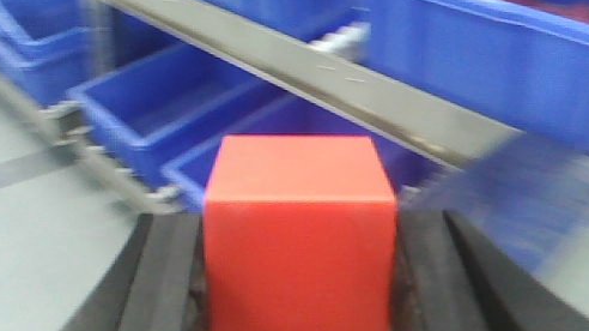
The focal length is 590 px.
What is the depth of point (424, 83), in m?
0.799
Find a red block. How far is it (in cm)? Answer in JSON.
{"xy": [297, 244], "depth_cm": 10.8}
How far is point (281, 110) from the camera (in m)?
1.500
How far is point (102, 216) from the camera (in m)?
1.725
